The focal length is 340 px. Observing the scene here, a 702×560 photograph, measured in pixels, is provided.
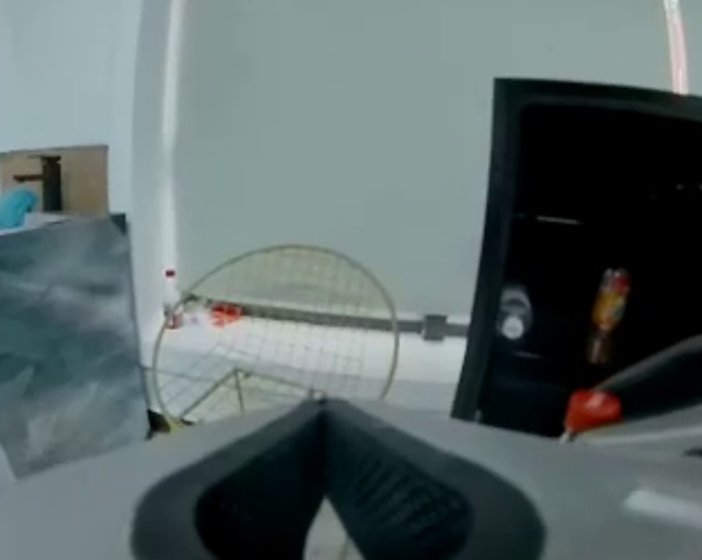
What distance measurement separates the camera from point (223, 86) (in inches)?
37.93

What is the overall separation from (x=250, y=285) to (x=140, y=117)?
66.2cm

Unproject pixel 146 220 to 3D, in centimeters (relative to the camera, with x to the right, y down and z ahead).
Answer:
(-63.1, -17.4, 92.8)

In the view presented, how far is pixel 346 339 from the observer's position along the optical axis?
114.2cm

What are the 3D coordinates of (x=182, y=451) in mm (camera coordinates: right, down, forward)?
(-38, 42, 72)

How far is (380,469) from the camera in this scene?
0.271ft

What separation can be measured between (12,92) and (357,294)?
1.504m

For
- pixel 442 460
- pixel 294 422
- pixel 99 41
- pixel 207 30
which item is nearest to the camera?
pixel 442 460

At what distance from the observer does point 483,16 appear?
0.853 m

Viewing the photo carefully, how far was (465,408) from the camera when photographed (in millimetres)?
487

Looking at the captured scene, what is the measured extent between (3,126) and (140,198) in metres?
0.753

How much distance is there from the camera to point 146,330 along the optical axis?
3.202ft

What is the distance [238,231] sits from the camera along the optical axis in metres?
1.102

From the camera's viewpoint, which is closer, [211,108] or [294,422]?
[294,422]

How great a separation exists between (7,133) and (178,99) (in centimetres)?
70.9

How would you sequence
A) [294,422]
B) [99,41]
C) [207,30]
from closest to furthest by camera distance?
[294,422] < [99,41] < [207,30]

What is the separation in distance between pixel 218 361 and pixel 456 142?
3.219 ft

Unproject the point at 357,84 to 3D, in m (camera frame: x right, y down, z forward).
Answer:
(0.032, -0.602, 0.943)

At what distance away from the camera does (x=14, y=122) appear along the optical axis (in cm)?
80.9

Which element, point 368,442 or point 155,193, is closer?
point 368,442

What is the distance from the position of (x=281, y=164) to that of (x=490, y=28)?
0.802 metres

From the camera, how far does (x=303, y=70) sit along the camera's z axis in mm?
938

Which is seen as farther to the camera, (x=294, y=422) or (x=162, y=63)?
(x=162, y=63)
